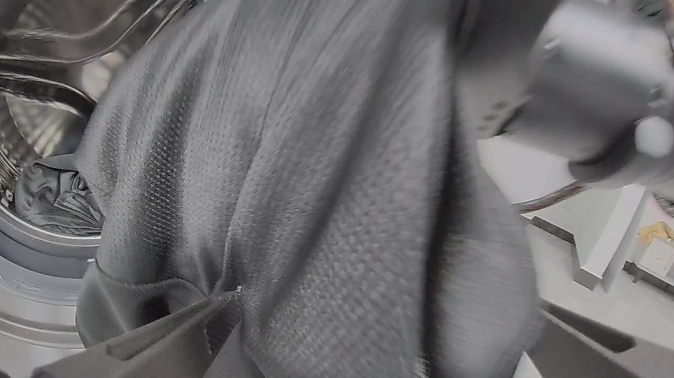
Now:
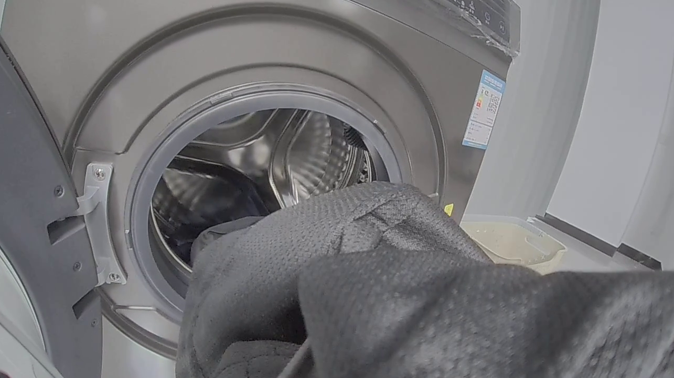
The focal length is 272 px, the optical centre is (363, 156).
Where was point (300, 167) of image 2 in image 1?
hidden
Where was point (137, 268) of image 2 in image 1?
moved
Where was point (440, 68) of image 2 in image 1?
out of view
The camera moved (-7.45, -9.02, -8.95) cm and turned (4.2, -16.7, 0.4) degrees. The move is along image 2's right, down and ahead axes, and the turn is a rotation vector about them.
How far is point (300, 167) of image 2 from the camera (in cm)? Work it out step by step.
Same point in image 1: hidden, so can't triangulate
Depth ≈ 57.2 cm
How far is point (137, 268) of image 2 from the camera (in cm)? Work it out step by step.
Same point in image 1: it moved, so can't triangulate
Depth ≈ 21.2 cm
